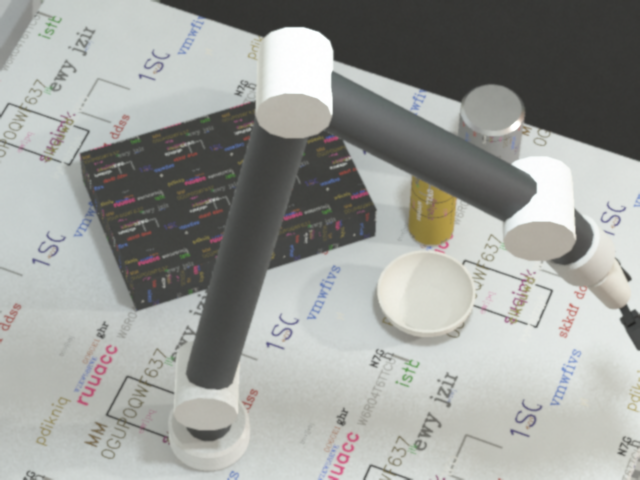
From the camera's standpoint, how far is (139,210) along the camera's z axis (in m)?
2.882

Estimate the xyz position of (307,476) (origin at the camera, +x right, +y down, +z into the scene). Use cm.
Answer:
(-1.4, 25.7, 275.2)

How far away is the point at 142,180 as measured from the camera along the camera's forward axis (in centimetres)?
290.6

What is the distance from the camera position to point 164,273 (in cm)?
283.4

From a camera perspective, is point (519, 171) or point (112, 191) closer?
point (519, 171)

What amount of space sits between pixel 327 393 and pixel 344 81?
63.4cm

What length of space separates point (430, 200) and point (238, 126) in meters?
0.258

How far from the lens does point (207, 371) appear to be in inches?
103.12

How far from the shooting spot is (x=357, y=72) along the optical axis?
120.80 inches

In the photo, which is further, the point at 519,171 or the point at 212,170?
the point at 212,170

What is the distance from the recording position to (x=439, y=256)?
9.431 feet

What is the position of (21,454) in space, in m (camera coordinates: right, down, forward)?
(-0.326, 0.234, 2.764)

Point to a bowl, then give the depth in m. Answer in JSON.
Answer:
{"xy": [426, 293], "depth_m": 2.884}

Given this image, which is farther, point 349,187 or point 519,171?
point 349,187

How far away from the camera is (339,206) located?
2.888 meters

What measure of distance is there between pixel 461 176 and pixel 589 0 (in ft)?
3.230

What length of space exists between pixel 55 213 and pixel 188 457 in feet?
1.233

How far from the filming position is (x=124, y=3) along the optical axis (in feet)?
10.255
